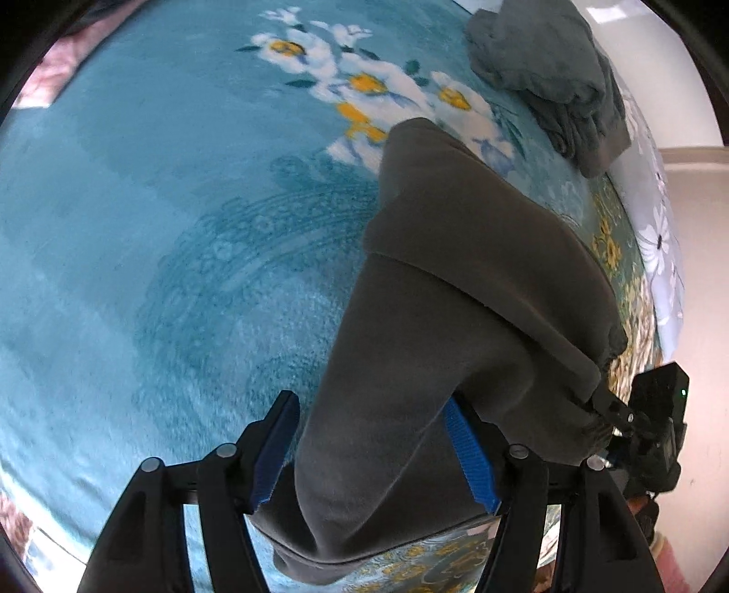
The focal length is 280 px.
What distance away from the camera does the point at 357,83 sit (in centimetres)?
15.9

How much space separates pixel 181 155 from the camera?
0.128m

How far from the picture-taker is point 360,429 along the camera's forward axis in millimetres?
108

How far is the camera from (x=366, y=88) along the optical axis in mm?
162

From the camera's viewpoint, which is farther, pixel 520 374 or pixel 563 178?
pixel 563 178

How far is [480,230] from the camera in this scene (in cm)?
11.2

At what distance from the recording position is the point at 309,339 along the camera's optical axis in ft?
0.548

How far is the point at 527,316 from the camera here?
0.372 ft

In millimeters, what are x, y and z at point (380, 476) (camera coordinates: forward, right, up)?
(108, 7, -72)

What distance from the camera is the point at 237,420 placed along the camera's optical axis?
15.3cm

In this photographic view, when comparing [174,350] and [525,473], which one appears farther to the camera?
[174,350]

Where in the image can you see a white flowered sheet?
[660, 228]

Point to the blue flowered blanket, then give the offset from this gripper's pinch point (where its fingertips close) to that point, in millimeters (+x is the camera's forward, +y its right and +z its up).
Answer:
[159,228], offset (0, -125, 86)

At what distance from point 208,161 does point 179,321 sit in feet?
0.331

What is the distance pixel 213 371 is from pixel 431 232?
0.460ft

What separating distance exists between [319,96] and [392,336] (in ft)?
0.571

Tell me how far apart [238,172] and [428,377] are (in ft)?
0.519

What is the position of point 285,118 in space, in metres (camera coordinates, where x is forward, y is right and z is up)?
(0.150, -0.054, 0.130)

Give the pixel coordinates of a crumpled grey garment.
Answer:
(546, 68)

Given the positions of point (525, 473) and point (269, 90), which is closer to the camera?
point (525, 473)
